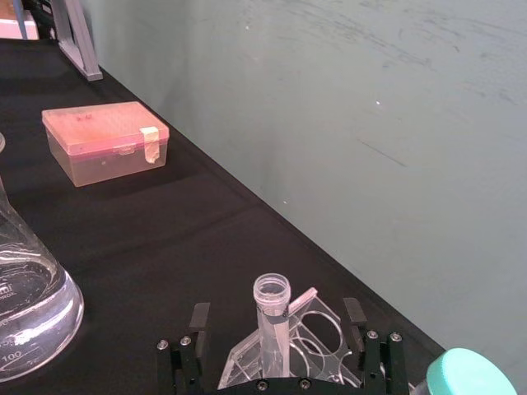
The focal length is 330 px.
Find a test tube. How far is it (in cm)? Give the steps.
Pixel: (272, 290)
Edge pixels: (258, 325), (288, 325)
Size in pixels = 288 - 258 = 30 px
Actual size ≈ 1.6 cm
Depth = focal length × actual size / size in pixels = 330 × 1.6 / 30 = 17.6 cm
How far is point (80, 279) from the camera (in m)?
0.284
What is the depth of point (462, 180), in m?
0.556
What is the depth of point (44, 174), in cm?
36.4
